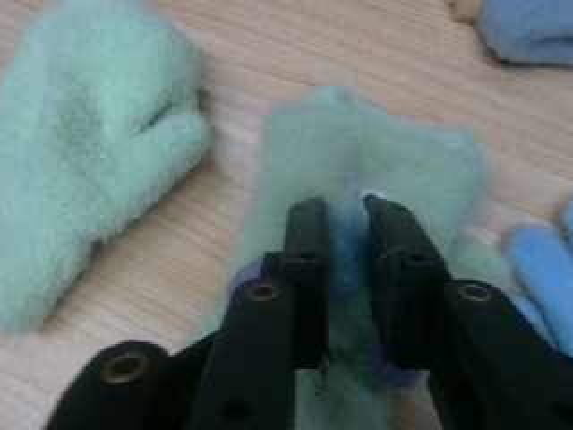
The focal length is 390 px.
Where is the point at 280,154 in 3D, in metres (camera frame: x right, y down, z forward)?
(-0.002, -0.016, 0.107)

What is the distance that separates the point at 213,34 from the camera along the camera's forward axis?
166mm

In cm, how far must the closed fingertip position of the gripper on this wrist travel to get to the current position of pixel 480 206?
5.8

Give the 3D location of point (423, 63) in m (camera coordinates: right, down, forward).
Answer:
(0.056, -0.062, 0.155)

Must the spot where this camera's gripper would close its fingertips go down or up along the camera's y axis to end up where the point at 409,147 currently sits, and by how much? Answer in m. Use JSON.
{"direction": "up", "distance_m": 0.025}

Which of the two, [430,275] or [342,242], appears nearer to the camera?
[430,275]

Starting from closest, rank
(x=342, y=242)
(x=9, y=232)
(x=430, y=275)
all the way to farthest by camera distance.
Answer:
1. (x=430, y=275)
2. (x=342, y=242)
3. (x=9, y=232)

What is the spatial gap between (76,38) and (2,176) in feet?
0.170

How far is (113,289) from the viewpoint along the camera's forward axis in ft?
0.427

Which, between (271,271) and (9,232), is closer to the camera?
(271,271)

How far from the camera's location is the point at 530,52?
13.9 centimetres

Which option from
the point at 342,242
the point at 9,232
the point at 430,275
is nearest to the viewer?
the point at 430,275

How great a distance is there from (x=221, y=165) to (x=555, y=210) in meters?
0.120

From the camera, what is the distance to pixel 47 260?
116 millimetres

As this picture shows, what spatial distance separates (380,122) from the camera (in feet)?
0.370

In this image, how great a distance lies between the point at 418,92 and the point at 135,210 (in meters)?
0.113

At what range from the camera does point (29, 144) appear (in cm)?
12.9

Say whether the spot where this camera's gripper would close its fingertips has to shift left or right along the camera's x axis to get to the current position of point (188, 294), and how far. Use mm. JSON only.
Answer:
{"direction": "left", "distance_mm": 46}

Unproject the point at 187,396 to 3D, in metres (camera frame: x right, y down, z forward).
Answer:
(-0.016, 0.029, 0.063)

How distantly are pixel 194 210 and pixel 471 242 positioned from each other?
3.57 inches

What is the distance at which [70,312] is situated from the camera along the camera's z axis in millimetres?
128

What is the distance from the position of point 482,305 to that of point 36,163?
0.129 metres

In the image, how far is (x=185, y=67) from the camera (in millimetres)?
135

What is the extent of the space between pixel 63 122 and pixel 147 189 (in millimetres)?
34

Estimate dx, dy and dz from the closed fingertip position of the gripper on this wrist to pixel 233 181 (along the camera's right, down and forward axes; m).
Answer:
(-0.034, -0.018, 0.029)

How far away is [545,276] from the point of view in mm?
115

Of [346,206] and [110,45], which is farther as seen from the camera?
[110,45]
